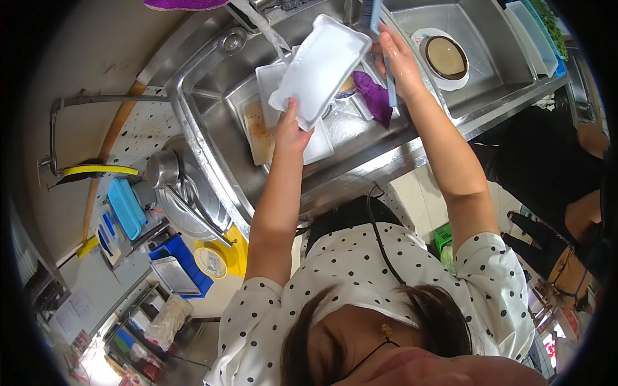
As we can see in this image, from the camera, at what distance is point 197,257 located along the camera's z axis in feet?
3.183

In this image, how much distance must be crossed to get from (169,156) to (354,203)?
628 millimetres

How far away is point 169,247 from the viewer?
1.039 metres

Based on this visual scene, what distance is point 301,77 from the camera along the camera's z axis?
0.328 metres

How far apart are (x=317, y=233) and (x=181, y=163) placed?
561 mm

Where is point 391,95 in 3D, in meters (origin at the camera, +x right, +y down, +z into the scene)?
(0.135, -0.175, 0.292)

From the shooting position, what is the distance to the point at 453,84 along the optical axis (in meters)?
0.475

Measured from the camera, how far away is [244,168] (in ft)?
1.937

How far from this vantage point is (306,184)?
73.6 cm

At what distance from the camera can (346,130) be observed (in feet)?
1.964

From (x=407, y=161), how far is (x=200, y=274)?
57.23 inches

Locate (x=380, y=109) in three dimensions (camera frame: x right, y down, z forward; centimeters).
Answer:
(20.5, -26.6, 53.4)

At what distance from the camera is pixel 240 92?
591mm

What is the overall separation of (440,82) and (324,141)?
457 millimetres

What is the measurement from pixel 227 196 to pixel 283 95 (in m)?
0.287

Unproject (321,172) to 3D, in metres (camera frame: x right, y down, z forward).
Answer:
(0.027, -0.084, 0.691)

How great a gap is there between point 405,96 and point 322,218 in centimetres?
32.3

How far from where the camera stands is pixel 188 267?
1122 millimetres
